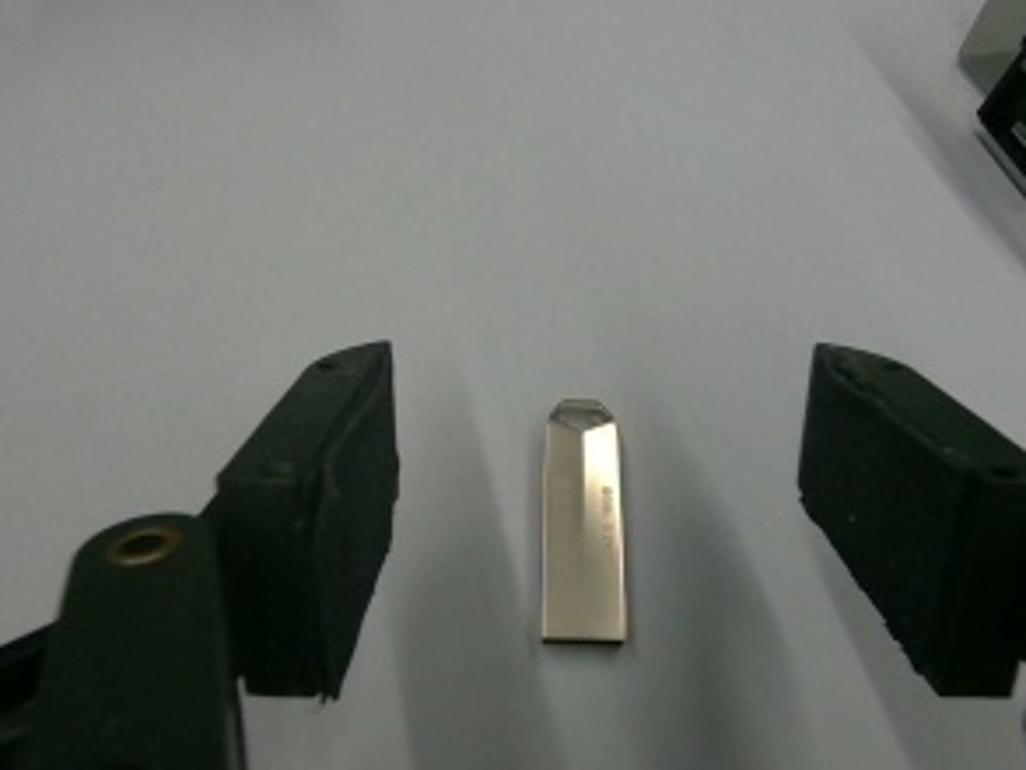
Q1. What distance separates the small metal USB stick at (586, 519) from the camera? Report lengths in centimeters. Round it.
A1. ~12 centimeters

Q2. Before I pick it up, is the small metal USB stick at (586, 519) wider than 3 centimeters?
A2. no

